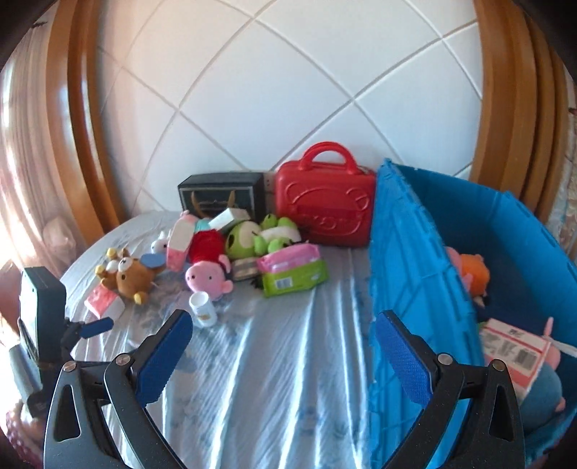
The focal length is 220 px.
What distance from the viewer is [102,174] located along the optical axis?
713 millimetres

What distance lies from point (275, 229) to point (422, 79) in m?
0.659

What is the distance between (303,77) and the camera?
0.510 metres

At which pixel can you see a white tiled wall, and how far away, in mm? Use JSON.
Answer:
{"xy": [289, 90], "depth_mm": 542}

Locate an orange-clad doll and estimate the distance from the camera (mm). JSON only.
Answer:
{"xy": [472, 271], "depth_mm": 395}

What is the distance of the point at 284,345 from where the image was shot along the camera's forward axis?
1.329 feet

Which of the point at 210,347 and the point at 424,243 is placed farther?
the point at 210,347

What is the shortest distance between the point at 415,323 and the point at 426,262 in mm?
62

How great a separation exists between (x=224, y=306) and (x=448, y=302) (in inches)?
17.62

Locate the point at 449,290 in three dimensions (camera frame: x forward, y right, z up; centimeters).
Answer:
(14.0, 13.2, -3.6)

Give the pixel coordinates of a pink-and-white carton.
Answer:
(512, 350)

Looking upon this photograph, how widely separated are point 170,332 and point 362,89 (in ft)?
2.330

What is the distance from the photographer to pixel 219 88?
0.552 meters

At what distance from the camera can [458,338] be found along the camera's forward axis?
0.357 ft

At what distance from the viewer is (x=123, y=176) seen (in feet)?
2.542

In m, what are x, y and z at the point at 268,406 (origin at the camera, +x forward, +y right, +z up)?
(0.304, -0.027, -0.270)

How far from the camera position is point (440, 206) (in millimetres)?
455

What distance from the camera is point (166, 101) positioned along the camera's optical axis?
22.85 inches

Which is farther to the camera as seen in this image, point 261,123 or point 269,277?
point 261,123

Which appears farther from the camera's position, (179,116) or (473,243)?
(179,116)
